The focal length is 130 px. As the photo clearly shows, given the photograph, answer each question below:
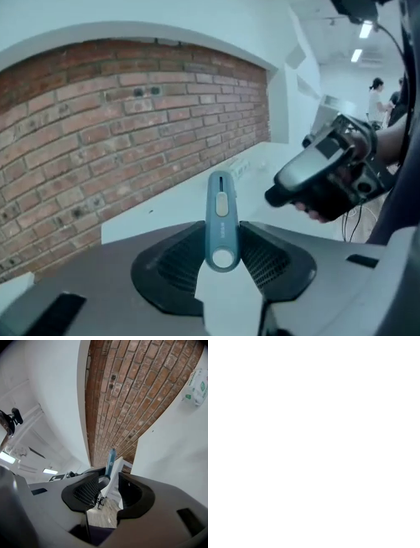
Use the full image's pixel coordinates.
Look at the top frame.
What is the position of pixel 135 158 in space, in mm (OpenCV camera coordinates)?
(-298, -38, 467)

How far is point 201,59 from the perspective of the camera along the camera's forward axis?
1.767 ft

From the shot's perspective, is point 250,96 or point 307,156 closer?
point 307,156

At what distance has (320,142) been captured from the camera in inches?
3.68

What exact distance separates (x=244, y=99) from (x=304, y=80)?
158.7 cm

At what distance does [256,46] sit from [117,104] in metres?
0.873

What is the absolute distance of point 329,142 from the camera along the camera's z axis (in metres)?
0.089

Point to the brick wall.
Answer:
(73, 150)

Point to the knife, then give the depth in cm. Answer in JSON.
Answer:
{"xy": [221, 216], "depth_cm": 10.3}

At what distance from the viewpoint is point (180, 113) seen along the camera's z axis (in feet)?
1.809

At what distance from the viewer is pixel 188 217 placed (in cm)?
38.7

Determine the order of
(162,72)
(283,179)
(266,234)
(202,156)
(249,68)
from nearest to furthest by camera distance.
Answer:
(266,234), (283,179), (162,72), (202,156), (249,68)

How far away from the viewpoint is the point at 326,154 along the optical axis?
0.087 metres

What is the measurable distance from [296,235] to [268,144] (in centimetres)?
100.6

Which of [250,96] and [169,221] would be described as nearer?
[169,221]

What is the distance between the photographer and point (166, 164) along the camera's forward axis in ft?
1.838

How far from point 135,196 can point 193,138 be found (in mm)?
378

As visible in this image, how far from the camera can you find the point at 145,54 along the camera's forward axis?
0.377 meters

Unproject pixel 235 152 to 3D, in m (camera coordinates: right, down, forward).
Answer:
(0.175, -0.105, 0.860)
